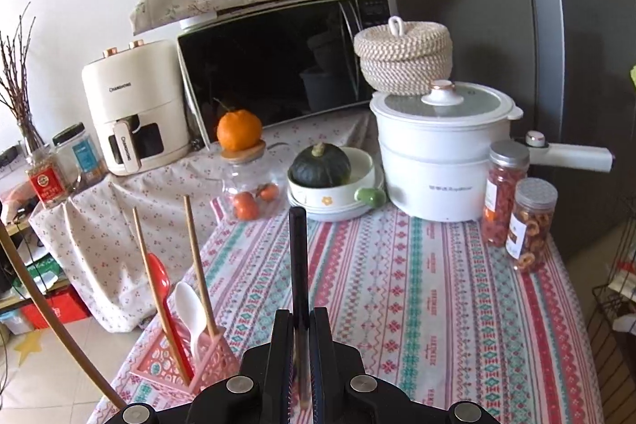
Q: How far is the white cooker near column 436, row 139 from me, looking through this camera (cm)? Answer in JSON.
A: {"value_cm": 41.9}
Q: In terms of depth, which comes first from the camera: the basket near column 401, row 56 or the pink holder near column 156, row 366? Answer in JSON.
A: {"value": "pink holder"}
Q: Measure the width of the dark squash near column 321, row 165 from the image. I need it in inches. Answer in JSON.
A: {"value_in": 3.9}
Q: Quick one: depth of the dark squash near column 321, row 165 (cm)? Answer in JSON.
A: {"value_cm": 54.5}
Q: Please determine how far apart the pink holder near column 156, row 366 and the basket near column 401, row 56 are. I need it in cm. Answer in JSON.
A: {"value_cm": 52.3}
